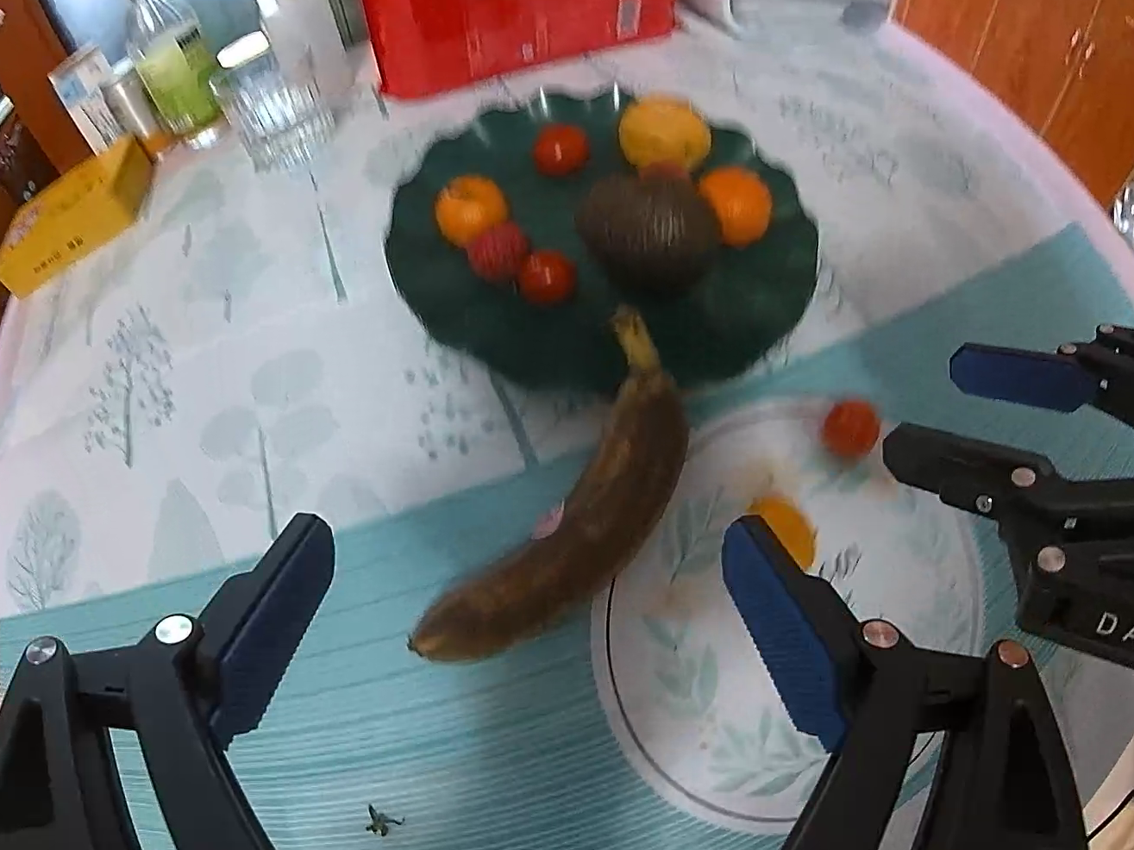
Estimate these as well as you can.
* **farthest of the brown banana located at (517, 597) and the small orange fruit located at (470, 204):** the small orange fruit
* **the small orange fruit located at (470, 204) measured width:** 39 mm
* **the green plate located at (714, 333) depth value:** 248 mm
